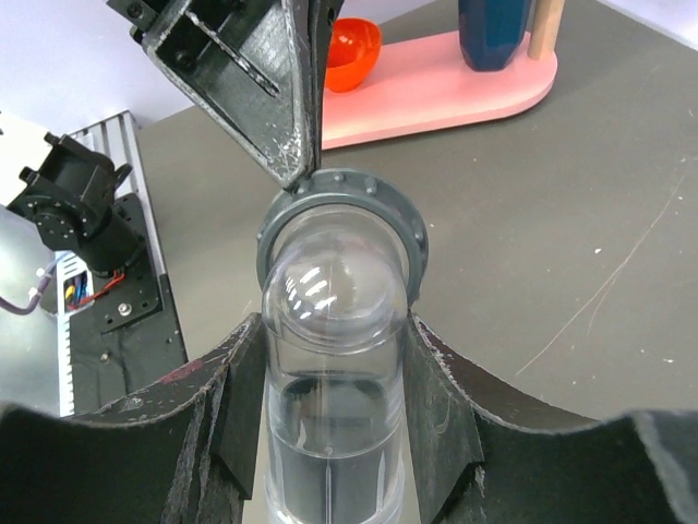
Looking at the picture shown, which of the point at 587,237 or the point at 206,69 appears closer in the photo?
the point at 206,69

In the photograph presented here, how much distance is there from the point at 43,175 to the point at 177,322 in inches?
7.19

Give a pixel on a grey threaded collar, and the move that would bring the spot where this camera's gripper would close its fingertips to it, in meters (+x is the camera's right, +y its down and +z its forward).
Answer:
(406,235), offset (0.024, -0.031, -0.001)

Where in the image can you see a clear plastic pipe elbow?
(331, 295)

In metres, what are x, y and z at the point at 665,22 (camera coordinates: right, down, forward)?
(0.436, -0.334, 0.582)

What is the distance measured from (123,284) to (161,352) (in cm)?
10.5

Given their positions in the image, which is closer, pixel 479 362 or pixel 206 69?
pixel 206 69

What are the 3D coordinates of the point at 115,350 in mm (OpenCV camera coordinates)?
(-240, 88, 436)

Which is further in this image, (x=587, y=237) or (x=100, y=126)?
(x=100, y=126)

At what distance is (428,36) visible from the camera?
0.60 m

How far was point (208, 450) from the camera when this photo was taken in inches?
2.90

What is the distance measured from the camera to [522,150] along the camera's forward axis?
493mm

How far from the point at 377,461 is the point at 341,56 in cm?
53.1

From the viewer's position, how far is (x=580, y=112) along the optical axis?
1.672ft

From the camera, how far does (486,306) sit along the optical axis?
0.40 meters

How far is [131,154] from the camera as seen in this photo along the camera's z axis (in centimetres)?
62.7

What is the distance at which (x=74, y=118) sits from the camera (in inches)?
26.50

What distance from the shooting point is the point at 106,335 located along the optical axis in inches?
17.64

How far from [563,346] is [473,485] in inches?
13.42
